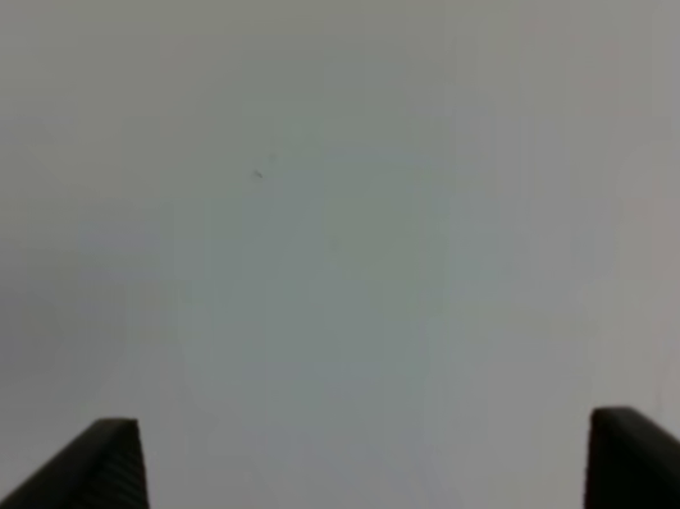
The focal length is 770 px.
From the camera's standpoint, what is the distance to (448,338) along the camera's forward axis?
0.380 metres

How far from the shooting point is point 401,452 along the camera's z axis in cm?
36.4

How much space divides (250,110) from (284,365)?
0.140m

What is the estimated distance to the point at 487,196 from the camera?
15.80 inches

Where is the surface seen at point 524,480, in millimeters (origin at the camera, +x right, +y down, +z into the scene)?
(84, 104, 358)

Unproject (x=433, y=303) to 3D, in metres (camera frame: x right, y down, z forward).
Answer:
(0.046, 0.024, 0.385)

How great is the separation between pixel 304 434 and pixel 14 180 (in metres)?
0.204

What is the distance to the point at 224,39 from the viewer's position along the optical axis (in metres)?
0.434

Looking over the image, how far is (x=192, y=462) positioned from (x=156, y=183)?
0.145 metres

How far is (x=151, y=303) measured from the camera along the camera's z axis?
1.283 ft

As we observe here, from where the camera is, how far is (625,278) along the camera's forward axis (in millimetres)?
385

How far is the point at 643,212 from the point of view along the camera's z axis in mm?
395

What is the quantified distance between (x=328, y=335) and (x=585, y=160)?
0.161 metres

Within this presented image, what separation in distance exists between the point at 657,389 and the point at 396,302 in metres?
0.128

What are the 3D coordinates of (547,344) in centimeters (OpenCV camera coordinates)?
(10.0, 4.4, 37.7)

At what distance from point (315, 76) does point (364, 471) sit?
0.210m

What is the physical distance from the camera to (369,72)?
0.424 metres

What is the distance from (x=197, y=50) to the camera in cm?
43.3
